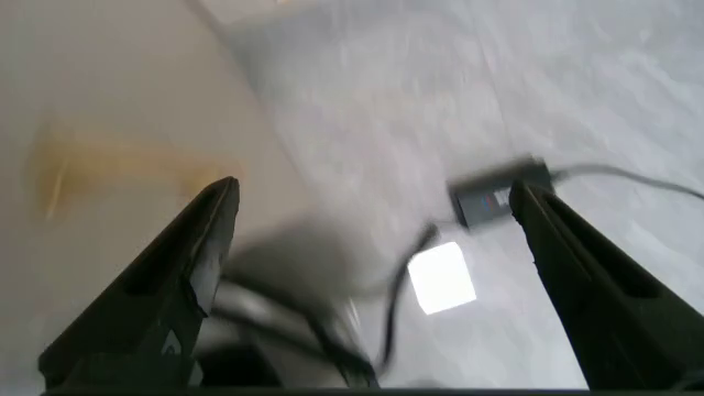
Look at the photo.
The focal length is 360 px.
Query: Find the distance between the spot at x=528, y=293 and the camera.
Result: 75.3cm
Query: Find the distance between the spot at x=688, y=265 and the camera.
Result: 76.0cm
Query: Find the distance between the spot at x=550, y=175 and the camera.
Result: 75.2cm
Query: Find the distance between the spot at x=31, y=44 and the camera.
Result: 52.8cm
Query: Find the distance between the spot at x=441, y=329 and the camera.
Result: 75.8cm
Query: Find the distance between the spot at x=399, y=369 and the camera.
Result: 76.5cm
